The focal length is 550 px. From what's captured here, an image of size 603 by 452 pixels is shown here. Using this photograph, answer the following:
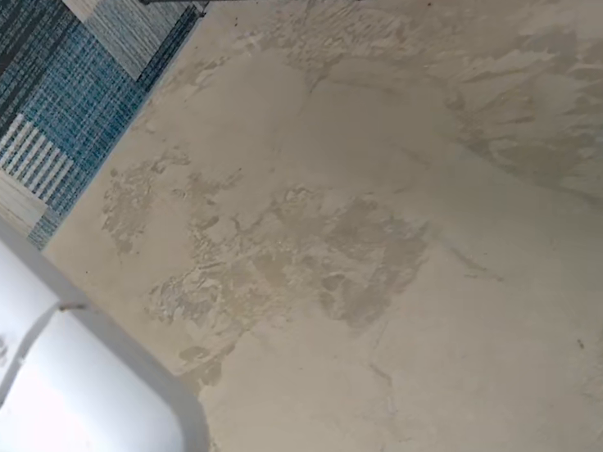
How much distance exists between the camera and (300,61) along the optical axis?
1.851ft

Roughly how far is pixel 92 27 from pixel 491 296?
22.56 inches

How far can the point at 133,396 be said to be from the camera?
0.094m

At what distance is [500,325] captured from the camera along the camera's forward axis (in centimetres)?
35.0

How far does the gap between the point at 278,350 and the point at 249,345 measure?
0.025m

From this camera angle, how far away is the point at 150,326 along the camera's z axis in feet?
1.549

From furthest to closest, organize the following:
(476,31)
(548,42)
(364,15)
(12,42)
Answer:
(12,42), (364,15), (476,31), (548,42)

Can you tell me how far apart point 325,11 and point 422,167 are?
0.232m

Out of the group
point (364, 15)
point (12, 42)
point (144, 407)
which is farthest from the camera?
point (12, 42)

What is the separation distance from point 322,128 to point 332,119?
0.010 metres

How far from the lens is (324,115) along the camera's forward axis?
505 mm

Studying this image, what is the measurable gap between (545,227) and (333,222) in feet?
0.418

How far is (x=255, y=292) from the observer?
439mm

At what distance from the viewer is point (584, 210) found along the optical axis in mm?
365

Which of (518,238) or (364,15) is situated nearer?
(518,238)

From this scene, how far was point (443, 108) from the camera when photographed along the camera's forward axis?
449 mm

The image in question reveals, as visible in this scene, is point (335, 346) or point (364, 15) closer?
point (335, 346)

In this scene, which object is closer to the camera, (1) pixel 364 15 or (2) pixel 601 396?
(2) pixel 601 396

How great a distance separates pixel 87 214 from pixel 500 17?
428mm

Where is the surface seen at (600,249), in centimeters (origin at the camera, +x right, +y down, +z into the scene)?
(14.0, 1.1, 35.0)

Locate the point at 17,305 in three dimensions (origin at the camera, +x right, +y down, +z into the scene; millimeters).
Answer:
(-58, 16, 103)

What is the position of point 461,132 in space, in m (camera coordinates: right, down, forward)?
(0.097, -0.059, 0.429)

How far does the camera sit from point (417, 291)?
381 mm
